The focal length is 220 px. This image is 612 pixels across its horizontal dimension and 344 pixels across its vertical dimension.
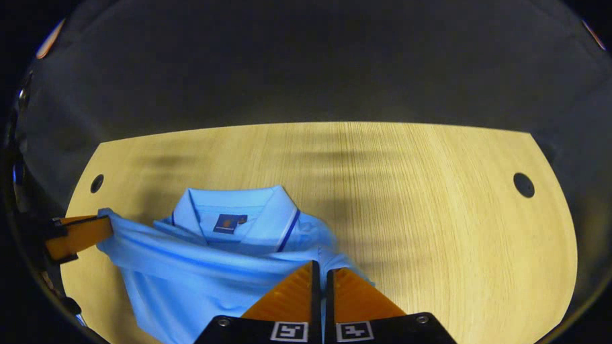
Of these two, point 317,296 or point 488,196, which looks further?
point 488,196

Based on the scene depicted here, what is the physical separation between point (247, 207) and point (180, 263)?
11.4 centimetres

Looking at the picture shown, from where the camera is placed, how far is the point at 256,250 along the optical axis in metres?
0.217

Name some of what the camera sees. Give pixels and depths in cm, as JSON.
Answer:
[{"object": "small dark neck label", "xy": [229, 222], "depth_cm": 24.3}, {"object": "table", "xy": [438, 218], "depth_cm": 21.4}]

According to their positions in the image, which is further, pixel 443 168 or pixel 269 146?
pixel 269 146

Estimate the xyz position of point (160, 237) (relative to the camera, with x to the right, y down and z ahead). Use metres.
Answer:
(-0.173, 0.087, 0.200)

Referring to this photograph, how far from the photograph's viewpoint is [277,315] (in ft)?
0.258

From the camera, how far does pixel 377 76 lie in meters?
0.226

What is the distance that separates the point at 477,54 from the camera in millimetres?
157

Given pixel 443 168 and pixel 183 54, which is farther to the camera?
pixel 443 168

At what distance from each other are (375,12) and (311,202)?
0.248m

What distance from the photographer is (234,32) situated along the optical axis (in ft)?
0.559

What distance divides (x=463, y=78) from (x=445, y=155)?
13.2cm

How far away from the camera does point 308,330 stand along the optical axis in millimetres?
63

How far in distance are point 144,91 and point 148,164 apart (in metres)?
0.162

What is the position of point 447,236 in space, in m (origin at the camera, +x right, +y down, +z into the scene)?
(0.160, 0.085, 0.198)

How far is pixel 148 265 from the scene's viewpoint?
187mm

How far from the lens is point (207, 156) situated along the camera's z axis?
12.59 inches
